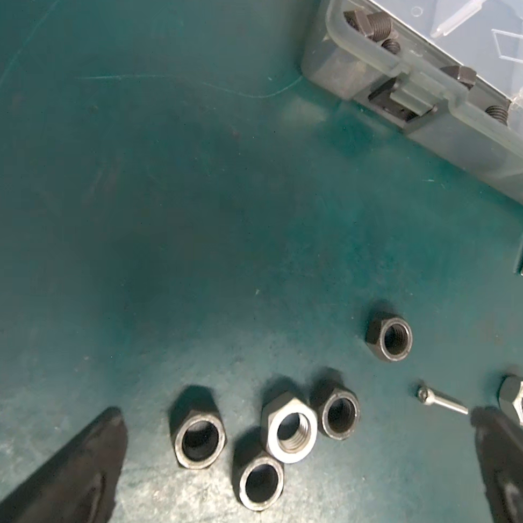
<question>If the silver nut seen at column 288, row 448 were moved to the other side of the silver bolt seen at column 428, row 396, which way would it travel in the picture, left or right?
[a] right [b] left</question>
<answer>a</answer>
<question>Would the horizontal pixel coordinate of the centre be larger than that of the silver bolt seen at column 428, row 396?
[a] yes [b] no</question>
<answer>b</answer>
